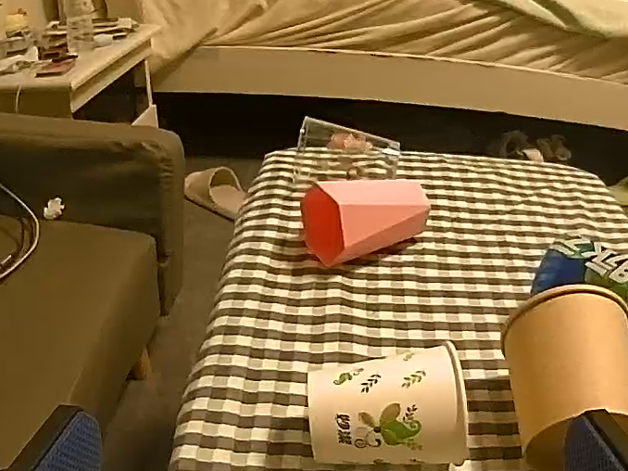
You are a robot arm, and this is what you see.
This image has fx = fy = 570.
(1) Teleop here, how wide is the pink faceted cup at pixel x=367, y=222 so I can set the jaws (cm)? Reply in plain English.
Solution: To fit around the pink faceted cup at pixel x=367, y=222, the fingers should spread 6.1 cm.
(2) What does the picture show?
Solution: A table with a checkered cloth holds a white patterned paper cup, a brown cup, a pink faceted object, a clear container and a blue and green item, with a sofa and a bed nearby.
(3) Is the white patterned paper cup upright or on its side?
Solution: On its side
